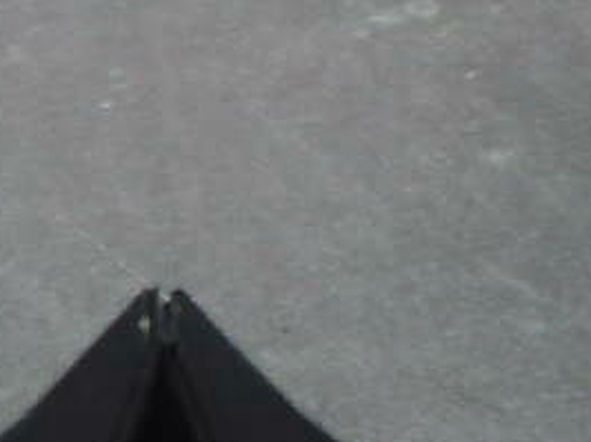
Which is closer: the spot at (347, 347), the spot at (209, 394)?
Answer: The spot at (209, 394) is closer.
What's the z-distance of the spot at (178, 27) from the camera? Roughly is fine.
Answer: Roughly 0.43 metres from the viewpoint.
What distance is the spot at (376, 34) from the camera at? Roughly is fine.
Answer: 0.42 metres.
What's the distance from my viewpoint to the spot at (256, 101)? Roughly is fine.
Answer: Depth: 0.38 metres.
